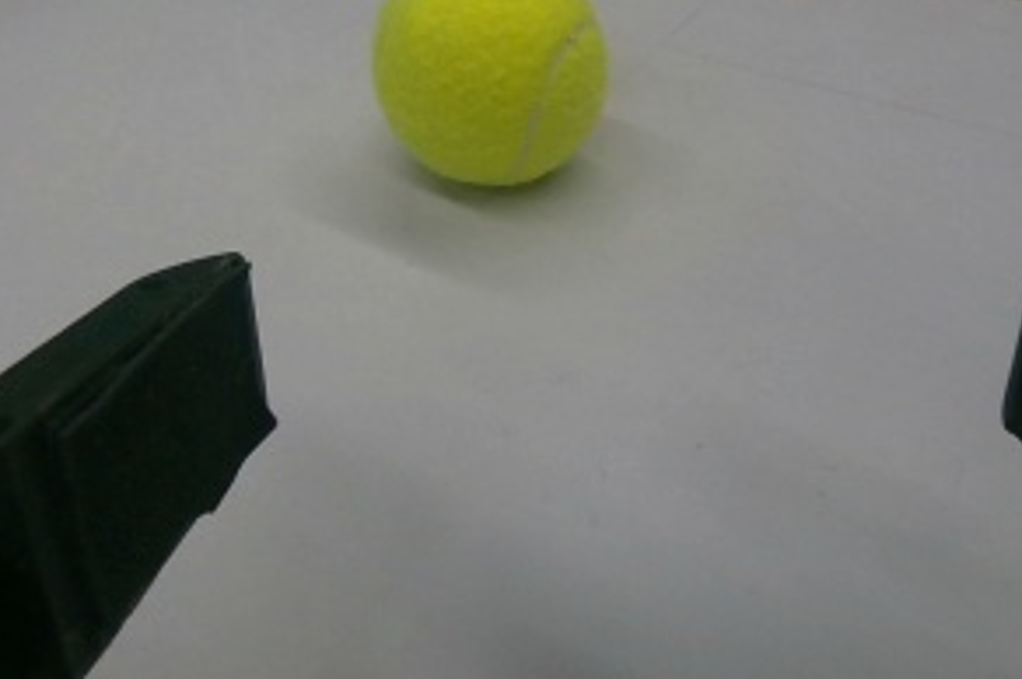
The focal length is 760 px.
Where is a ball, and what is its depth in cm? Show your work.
Position in the image: (488, 68)
Edges: (372, 66), (607, 66)
Size in the image = 607 - 372 = 235 px
True size ~ 6.3 cm
Distance from the camera = focal length * true size / size in the image = 760 * 6.3 / 235 = 20.4 cm
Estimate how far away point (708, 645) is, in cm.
13.1
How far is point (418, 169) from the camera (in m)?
0.24
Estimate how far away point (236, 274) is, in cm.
8.1
